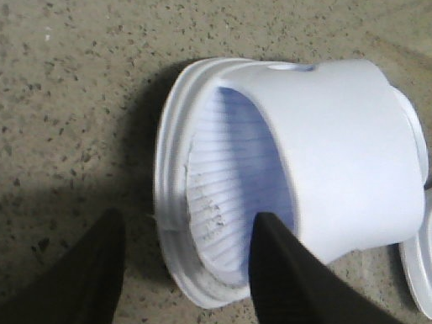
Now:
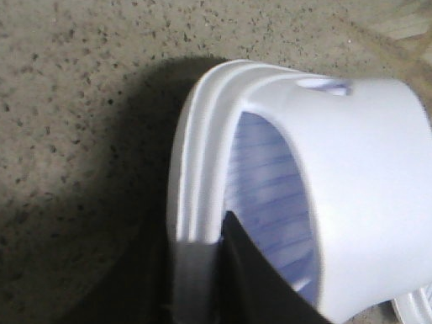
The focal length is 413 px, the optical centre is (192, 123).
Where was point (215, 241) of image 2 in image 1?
moved
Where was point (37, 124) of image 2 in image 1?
[94, 91]
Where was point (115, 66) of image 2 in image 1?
[152, 54]
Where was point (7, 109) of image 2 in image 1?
[74, 79]
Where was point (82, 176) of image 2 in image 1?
[127, 134]
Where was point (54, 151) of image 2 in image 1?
[106, 112]
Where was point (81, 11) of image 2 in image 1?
[127, 12]
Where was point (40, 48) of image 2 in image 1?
[97, 37]
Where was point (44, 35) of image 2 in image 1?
[100, 28]
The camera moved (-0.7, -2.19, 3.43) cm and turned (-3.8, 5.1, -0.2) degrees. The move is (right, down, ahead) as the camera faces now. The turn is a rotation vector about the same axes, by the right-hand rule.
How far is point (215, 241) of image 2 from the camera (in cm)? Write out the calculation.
Match in image 1: it moved, so can't triangulate
Estimated depth ≈ 9.7 cm
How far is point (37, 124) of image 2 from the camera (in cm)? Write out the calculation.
Match in image 1: (94, 91)
Lens distortion: small
Without the rotation = (94, 91) rotated by (3.8, -5.1, 0.2) degrees = (53, 62)
Shift in y = 62 - 124 = -62 px
Pixels from centre = 62 - 123 = -61 px
Depth = (focal length * move down - pixels from centre * move ahead) / shift = (413 * (-2.19) - (-61) * 3.43) / (-62) = (-904.47 - (-209.23)) / (-62) = -695.24 / (-62) = 11.2 cm
